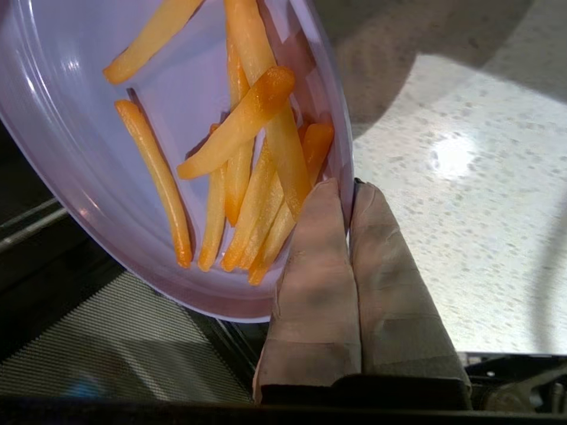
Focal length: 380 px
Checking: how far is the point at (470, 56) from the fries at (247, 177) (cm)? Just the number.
11.3

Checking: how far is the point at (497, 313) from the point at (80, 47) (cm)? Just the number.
26.9

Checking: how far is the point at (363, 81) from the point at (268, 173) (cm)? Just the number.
9.5

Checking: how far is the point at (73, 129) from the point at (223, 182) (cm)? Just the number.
9.7

